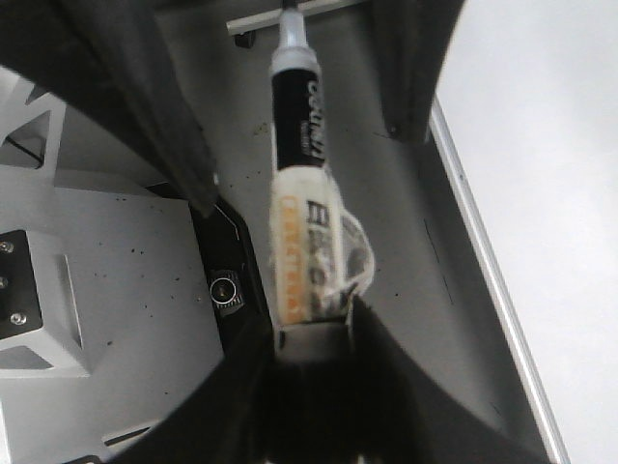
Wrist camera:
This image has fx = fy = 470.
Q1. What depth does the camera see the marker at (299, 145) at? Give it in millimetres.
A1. Looking through the camera, the marker at (299, 145) is about 125 mm away.

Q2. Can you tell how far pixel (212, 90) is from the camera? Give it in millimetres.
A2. From where the picture was taken, pixel (212, 90) is about 1201 mm away.

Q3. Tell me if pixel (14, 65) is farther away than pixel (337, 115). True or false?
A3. false

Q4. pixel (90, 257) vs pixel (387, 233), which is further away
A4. As for pixel (90, 257) and pixel (387, 233), the farther away is pixel (387, 233).

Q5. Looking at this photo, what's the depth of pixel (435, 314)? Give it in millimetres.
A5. In camera coordinates, pixel (435, 314) has a depth of 1098 mm.

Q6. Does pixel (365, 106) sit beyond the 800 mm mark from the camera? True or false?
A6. true

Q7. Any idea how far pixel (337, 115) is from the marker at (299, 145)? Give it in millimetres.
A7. The estimated distance from the marker at (299, 145) to pixel (337, 115) is 1103 mm.

